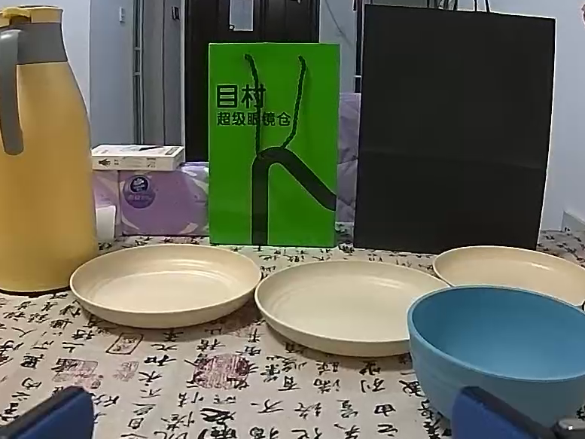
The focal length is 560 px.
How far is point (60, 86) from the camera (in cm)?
56.8
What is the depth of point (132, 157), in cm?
76.0
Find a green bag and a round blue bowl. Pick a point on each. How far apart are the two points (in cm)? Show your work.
Green bag: pixel (275, 97), depth ≈ 72.4 cm
Round blue bowl: pixel (530, 349), depth ≈ 41.5 cm
Offset in the image plane ≈ 34.9 cm
Depth offset = 72.4 - 41.5 = 30.9 cm
Distance = √(offset in the image plane² + depth offset²) = √(34.9² + 30.9²) = 46.6 cm
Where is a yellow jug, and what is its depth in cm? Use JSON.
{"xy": [32, 120], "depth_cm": 54.3}
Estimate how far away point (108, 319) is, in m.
0.512
